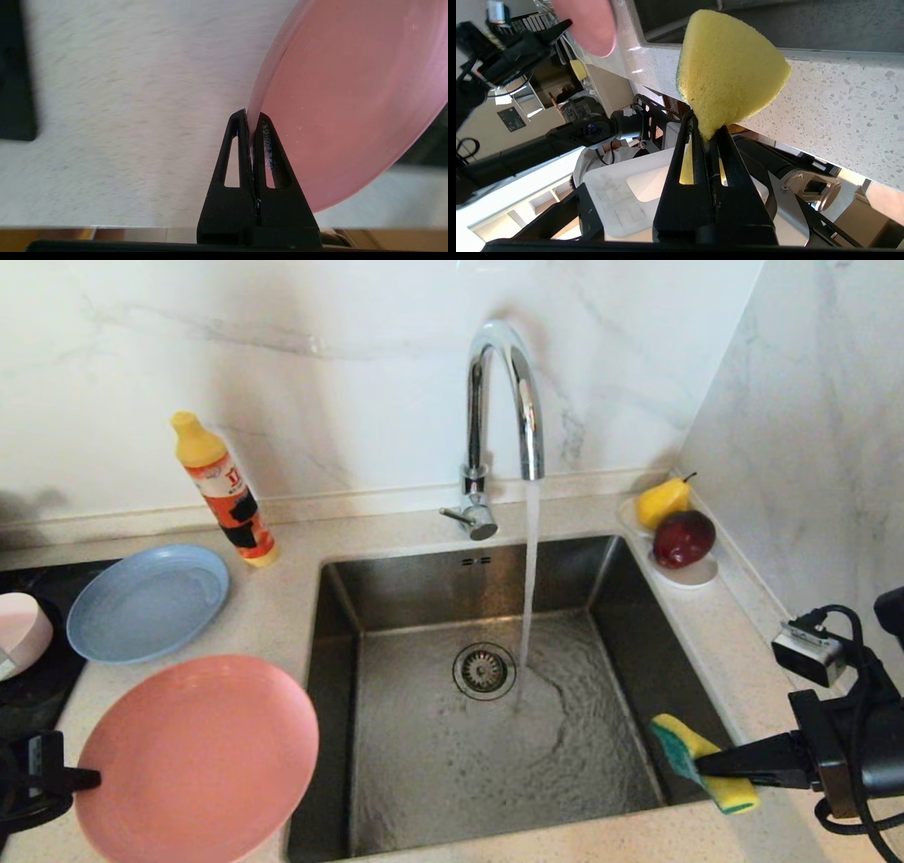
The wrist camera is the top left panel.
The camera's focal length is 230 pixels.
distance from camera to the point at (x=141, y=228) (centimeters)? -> It's about 24.6 cm away.
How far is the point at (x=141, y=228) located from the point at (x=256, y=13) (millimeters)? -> I'd say 242 mm.
